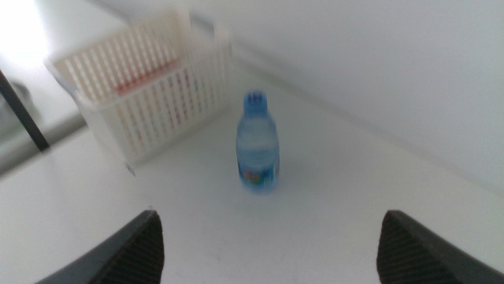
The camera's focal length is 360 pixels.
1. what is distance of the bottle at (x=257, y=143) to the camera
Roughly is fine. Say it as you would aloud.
forty-nine centimetres
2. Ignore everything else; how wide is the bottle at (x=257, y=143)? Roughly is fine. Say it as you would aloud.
six centimetres
